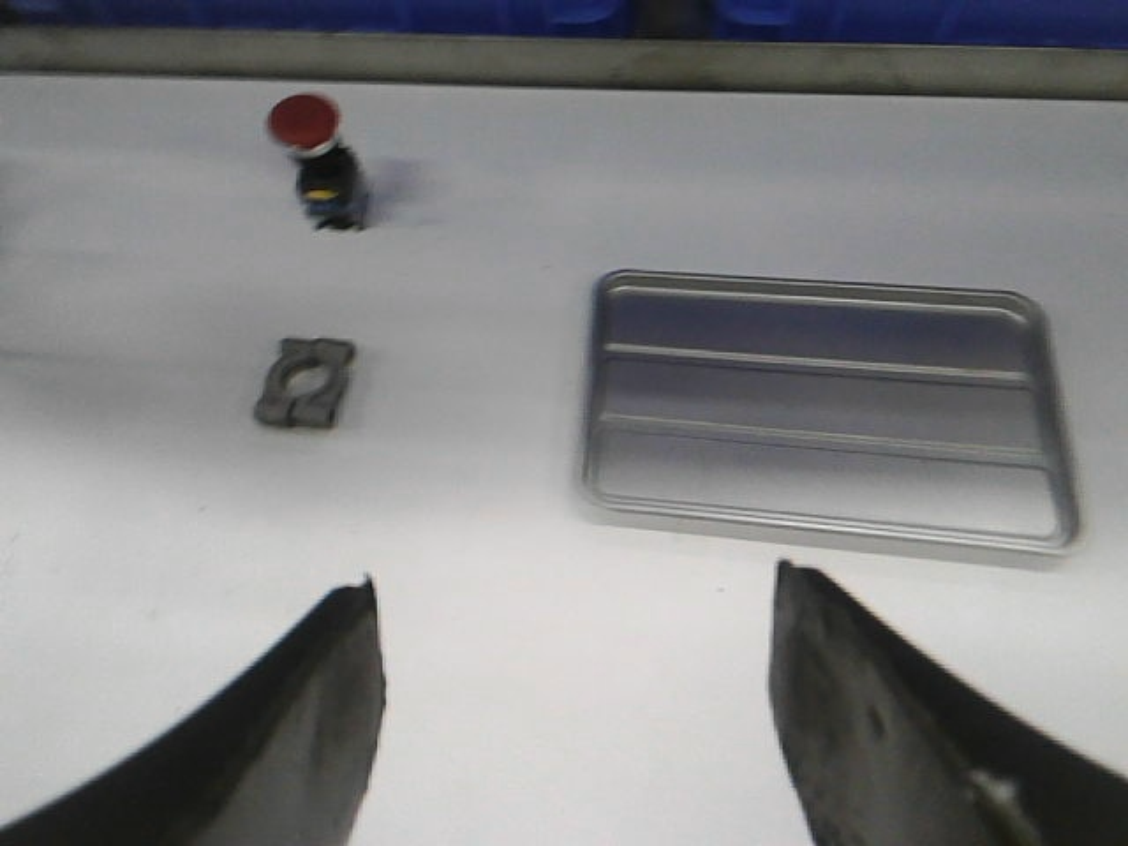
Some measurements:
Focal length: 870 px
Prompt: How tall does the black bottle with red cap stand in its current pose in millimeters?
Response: 75 mm

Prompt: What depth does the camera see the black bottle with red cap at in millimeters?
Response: 488 mm

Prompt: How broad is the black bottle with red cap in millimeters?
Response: 31 mm

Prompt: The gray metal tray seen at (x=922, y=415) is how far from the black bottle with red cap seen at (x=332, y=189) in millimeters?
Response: 337 mm

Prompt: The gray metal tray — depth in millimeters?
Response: 436 mm

